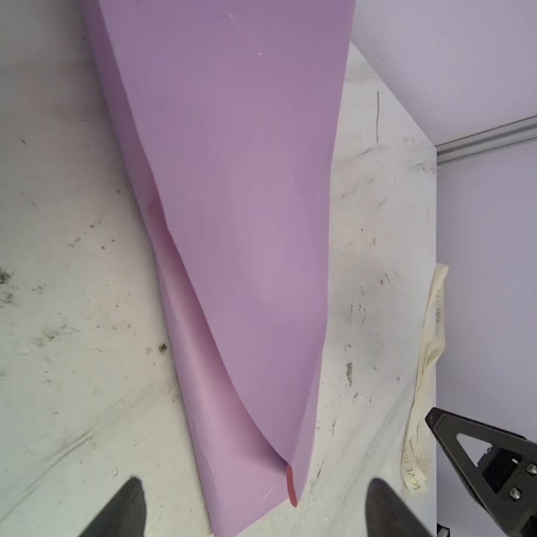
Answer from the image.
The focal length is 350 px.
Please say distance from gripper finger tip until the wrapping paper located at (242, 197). Around 14.9 cm
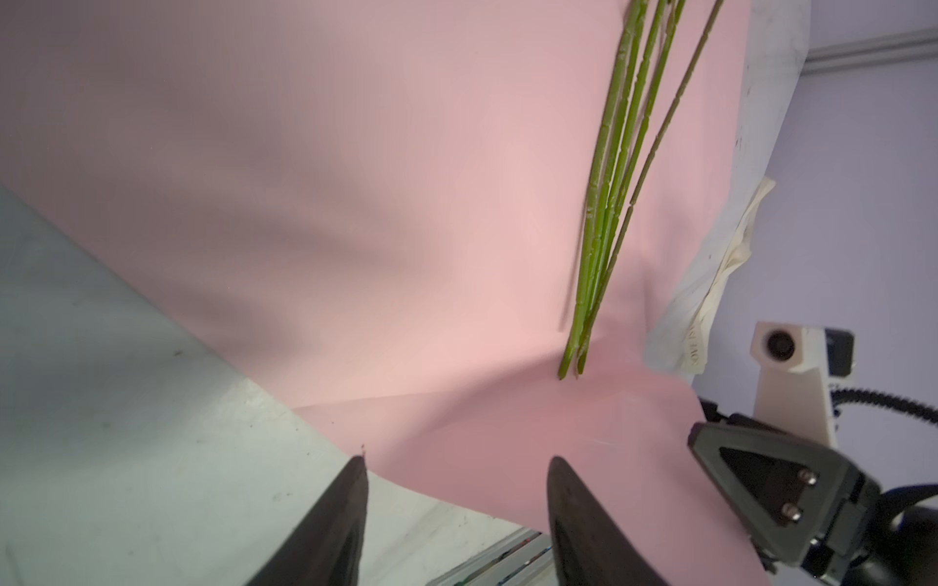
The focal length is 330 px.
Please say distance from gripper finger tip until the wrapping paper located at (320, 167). Around 10.2 cm
